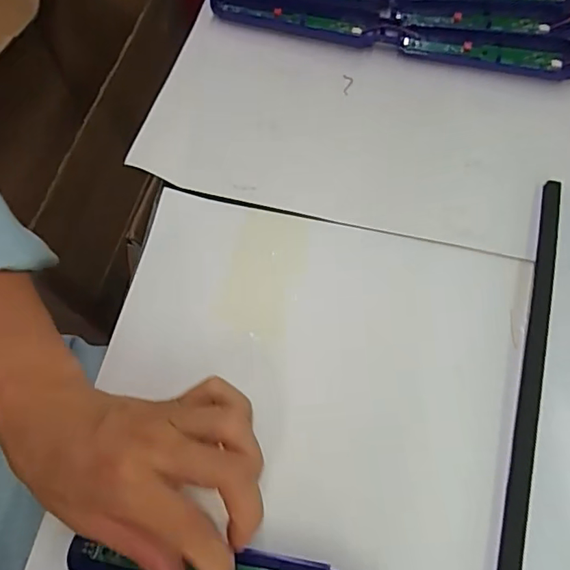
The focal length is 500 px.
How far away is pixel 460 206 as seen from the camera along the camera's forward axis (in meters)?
0.388

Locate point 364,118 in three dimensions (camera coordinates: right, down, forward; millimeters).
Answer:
(68, -143, 427)

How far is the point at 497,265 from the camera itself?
1.214 feet

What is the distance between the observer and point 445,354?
1.156ft

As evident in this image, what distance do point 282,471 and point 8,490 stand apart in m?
0.209

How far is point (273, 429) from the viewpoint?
14.22 inches

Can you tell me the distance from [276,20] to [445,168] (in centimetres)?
21.4

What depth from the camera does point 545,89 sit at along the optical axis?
1.407 ft

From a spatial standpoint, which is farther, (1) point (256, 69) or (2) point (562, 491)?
(1) point (256, 69)

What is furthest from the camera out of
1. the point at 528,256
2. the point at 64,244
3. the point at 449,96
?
the point at 64,244

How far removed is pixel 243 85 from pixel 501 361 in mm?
313

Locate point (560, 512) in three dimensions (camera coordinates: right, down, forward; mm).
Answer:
(176, 145, 313)

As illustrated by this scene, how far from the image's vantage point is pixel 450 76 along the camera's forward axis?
442 mm

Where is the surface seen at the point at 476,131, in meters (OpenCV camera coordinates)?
(0.160, -0.128, 0.414)

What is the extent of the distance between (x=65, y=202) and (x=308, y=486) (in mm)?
658

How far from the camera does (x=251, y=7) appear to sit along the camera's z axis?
470mm

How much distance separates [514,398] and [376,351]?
0.098 m

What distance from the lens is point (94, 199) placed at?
82.1 centimetres

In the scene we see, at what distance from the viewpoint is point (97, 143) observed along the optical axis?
79.5 cm

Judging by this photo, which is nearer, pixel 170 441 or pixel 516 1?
pixel 170 441

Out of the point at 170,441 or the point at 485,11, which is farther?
the point at 485,11

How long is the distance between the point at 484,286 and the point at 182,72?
0.314 meters

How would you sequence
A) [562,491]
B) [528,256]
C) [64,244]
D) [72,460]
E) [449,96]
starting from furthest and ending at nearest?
[64,244]
[449,96]
[528,256]
[562,491]
[72,460]
